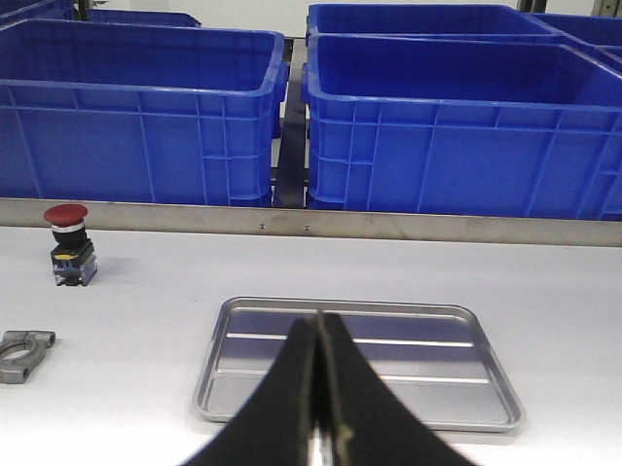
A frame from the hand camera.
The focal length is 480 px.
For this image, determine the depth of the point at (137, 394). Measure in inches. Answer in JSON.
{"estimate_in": 14.2}

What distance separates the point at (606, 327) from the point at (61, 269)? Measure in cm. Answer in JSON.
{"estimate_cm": 52.8}

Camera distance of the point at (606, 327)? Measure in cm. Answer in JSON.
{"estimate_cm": 46.0}

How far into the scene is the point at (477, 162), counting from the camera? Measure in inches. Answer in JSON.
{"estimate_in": 22.3}

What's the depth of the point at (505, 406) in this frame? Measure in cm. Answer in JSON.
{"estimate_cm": 36.2}

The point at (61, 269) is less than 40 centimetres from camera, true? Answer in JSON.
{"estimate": false}

